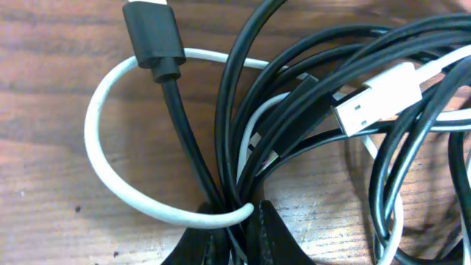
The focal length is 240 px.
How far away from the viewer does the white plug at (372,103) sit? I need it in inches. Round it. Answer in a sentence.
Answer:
In this image, the depth of the white plug at (372,103) is roughly 3 inches.
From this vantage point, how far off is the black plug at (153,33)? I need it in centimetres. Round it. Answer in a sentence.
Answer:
The black plug at (153,33) is at a depth of 6 centimetres.
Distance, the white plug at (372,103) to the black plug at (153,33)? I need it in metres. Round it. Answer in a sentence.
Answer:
The vector from the white plug at (372,103) to the black plug at (153,33) has a length of 0.06 metres.
